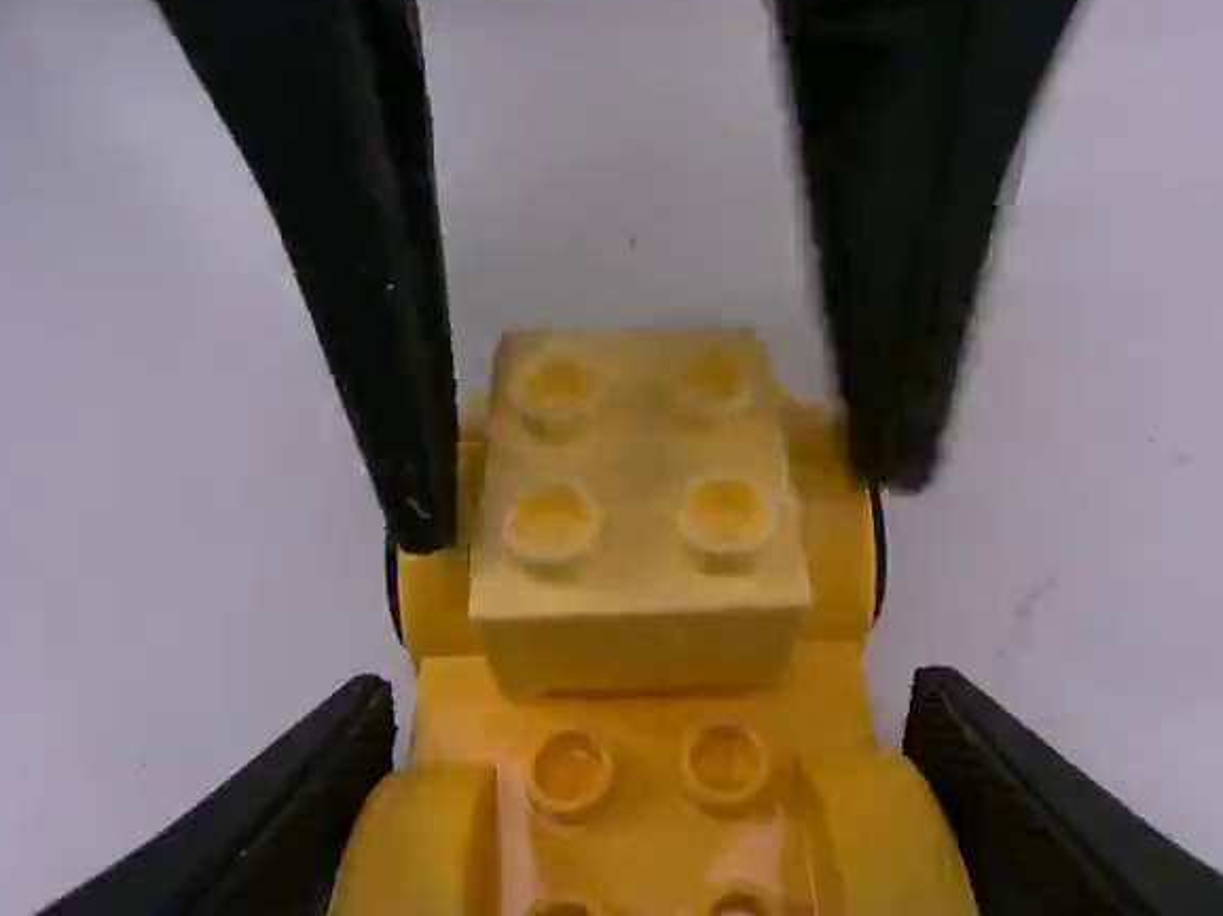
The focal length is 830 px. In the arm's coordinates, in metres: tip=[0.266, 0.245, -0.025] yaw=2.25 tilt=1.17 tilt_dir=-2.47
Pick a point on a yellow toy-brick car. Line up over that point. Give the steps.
Yellow toy-brick car: at (646, 722)
Going straight down, the gripper lands at: (662, 722)
Offset right in the image ~ -0.001 m
Offset up in the image ~ -0.002 m
Image right, in the arm's axes = (cos(yaw), sin(yaw)) = (cos(2.25), sin(2.25)) = (-0.628, 0.778)
Image up, in the arm's axes = (-sin(yaw), cos(yaw)) = (-0.778, -0.628)
Move = offset right * image right + offset up * image up = -0.001 * (-0.628, 0.778) + (-0.002) * (-0.778, -0.628) = (0.002, 0.000) m
Goal = tip + move = (0.266, 0.245) + (0.002, 0.000) = (0.268, 0.245) m
Length of the move = sqrt(0.002**2 + 0.000**2) = 0.002 m
Already lined up (within 0.02 m)? 0.002 < 0.02, so yes
